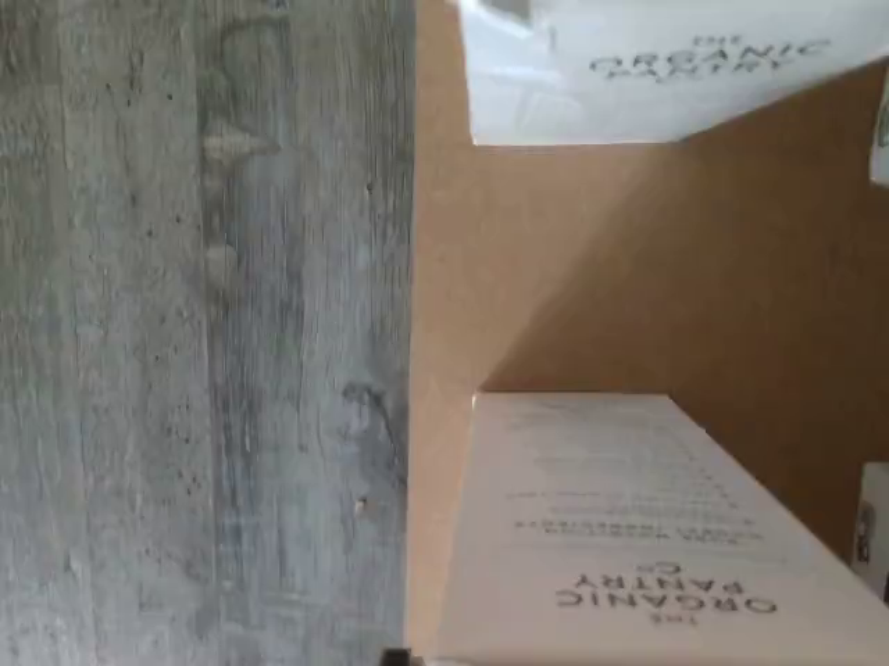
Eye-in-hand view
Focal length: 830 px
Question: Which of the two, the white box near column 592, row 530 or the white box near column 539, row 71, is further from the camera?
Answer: white box near column 592, row 530

